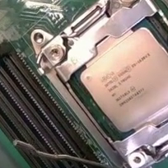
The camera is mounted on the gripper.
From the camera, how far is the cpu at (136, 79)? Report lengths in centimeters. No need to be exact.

Depth: 16 centimeters.

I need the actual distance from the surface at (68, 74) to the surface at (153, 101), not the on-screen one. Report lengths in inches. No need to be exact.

About 2 inches, straight-line.

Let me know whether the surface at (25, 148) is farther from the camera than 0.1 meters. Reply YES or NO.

YES

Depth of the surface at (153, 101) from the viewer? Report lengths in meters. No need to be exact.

Around 0.16 meters.

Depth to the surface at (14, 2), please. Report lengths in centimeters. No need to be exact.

That's 17 centimeters.

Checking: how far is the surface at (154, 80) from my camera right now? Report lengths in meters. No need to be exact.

Maybe 0.16 meters.

